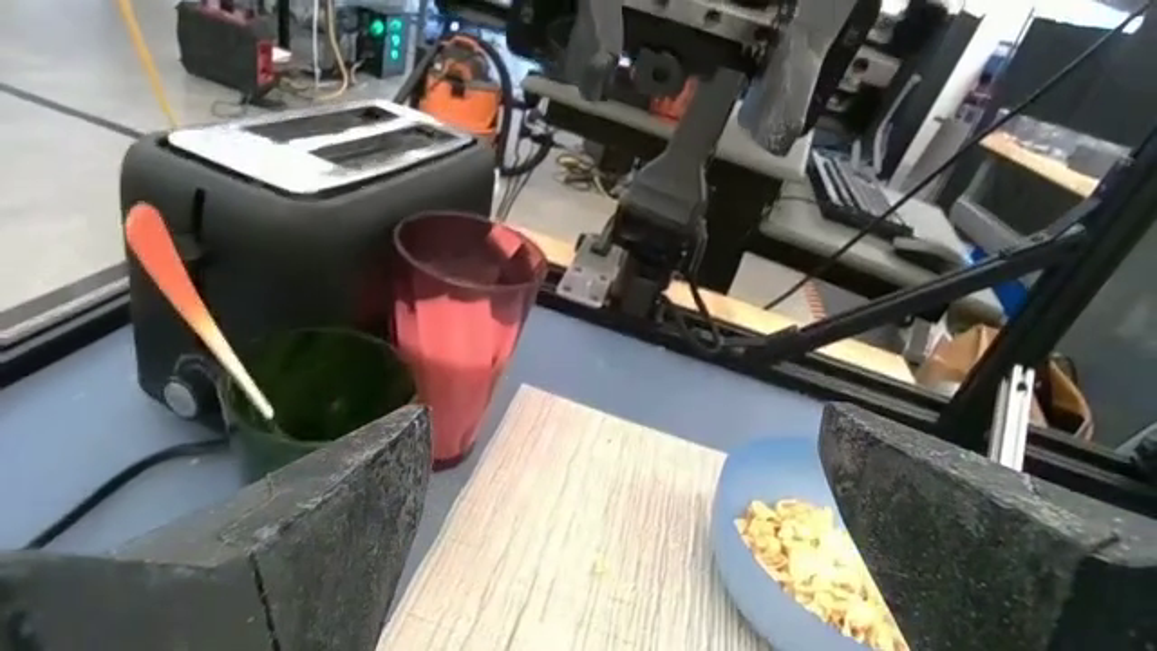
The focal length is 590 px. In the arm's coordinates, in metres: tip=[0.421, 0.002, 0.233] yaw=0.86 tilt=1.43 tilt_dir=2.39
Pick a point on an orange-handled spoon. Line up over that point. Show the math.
Orange-handled spoon: pixel (147, 234)
Going straight down, the gripper lands: below the picture
Error right in the picture ≈ -0.176 m
Error up in the picture ≈ 0.134 m
Picture right, in the arm's axes = (cos(yaw), sin(yaw)) = (cos(0.86), sin(0.86)) = (0.652, 0.758)
Picture up, in the arm's axes = (-sin(yaw), cos(yaw)) = (-0.758, 0.652)
Move = error right × picture right + error up × picture up = -0.176 × (0.652, 0.758) + 0.134 × (-0.758, 0.652) = (-0.216, -0.046) m
Goal = tip + move = (0.421, 0.002) + (-0.216, -0.046) = (0.205, -0.044) m
Distance to move = √((-0.216)² + (-0.046)²) = 0.221 m
Already lined up (within 0.02 m)? 0.221 ≥ 0.02, so no
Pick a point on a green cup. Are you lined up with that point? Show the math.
Green cup: pixel (331, 373)
Going straight down, the gripper lands: below the picture
Error right in the picture ≈ -0.117 m
Error up in the picture ≈ 0.182 m
Picture right, in the arm's axes = (cos(yaw), sin(yaw)) = (cos(0.86), sin(0.86)) = (0.652, 0.758)
Picture up, in the arm's axes = (-sin(yaw), cos(yaw)) = (-0.758, 0.652)
Move = error right × picture right + error up × picture up = -0.117 × (0.652, 0.758) + 0.182 × (-0.758, 0.652) = (-0.214, 0.030) m
Goal = tip + move = (0.421, 0.002) + (-0.214, 0.030) = (0.207, 0.032) m
Distance to move = √((-0.214)² + 0.030²) = 0.216 m
Lined up (within 0.02 m)? 0.216 ≥ 0.02, so no
